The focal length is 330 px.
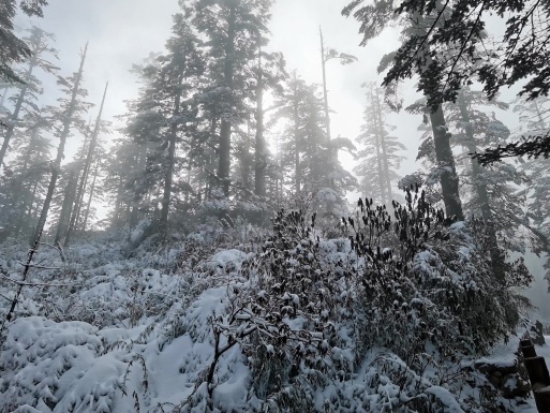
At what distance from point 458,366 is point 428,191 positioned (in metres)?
7.24

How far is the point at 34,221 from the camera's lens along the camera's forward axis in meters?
40.9

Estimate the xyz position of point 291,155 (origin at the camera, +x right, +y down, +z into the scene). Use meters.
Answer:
(1.42, -4.36, 28.25)

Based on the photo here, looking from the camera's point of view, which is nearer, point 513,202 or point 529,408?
point 529,408

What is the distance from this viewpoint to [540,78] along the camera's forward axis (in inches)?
171

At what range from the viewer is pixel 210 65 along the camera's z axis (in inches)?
832

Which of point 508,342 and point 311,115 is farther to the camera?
point 311,115

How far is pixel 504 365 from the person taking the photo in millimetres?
3995

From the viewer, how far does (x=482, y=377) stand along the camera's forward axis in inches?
161

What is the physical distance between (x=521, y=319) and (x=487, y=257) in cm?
237

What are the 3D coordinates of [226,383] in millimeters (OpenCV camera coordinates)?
(-541, 2018, 3869)

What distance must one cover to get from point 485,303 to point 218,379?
462cm

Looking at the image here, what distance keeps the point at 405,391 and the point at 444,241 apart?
11.2 ft

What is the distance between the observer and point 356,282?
16.5ft

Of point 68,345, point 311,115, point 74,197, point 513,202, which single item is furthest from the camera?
point 74,197

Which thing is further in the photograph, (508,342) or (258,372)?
(508,342)

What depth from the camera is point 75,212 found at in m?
30.0

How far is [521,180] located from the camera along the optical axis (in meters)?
16.6

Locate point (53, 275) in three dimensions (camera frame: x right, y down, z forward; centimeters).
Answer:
(-674, 209, 1072)

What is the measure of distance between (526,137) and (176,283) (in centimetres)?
640

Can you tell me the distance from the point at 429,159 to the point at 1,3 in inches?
696

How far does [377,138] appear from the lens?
37748 mm

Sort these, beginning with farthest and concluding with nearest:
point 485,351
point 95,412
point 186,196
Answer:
point 186,196 > point 485,351 > point 95,412
